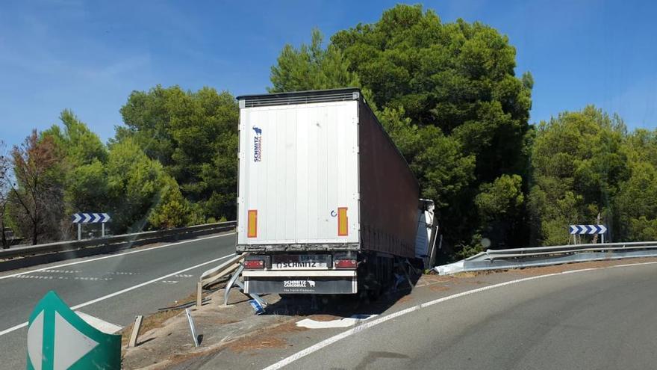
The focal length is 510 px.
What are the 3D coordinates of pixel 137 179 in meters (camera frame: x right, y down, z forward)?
(-10.49, -0.29, 28.23)

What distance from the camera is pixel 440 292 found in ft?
39.1

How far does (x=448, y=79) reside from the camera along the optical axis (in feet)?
82.9

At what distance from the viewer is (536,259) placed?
18438 millimetres

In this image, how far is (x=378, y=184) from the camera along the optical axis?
412 inches

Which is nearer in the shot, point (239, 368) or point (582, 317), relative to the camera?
point (239, 368)

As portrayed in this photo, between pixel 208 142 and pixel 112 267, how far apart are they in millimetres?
27992

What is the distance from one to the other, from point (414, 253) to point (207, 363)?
12843 mm

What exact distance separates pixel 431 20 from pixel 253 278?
2275cm

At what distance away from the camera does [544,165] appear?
116 ft

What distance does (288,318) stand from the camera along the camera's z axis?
9.02 m

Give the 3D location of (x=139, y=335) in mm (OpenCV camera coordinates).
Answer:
(-3013, 2410, 8203)

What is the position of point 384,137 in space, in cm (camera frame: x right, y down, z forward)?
(122, -103, 1127)

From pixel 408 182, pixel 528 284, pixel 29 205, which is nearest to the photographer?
pixel 528 284

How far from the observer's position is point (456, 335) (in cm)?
768

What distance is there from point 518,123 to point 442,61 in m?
5.65

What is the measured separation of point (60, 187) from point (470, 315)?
861 inches

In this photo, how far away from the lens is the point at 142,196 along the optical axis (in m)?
28.9

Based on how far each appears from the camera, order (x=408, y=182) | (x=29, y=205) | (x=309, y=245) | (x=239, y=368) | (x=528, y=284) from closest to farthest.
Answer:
(x=239, y=368) < (x=309, y=245) < (x=528, y=284) < (x=408, y=182) < (x=29, y=205)

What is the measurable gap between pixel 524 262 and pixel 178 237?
17.6 m

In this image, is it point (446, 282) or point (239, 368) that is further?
point (446, 282)

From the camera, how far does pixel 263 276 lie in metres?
8.75

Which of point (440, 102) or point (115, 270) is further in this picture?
point (440, 102)
